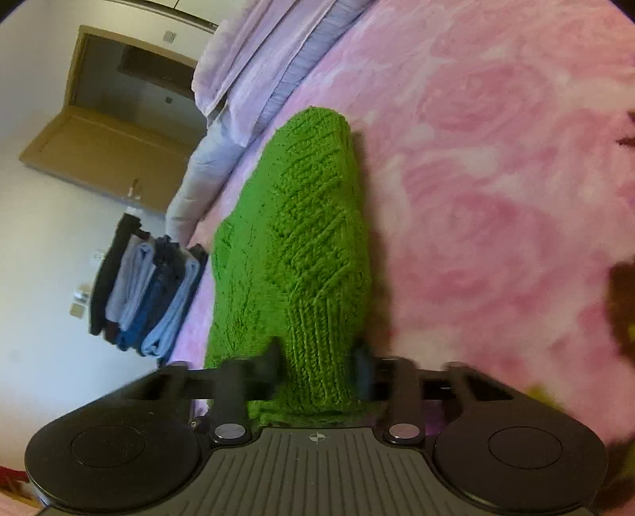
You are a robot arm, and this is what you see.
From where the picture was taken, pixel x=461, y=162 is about 154 mm away.
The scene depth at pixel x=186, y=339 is 581 mm.
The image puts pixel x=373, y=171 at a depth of 235 mm.
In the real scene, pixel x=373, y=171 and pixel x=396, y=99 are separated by 87 mm, point to point.
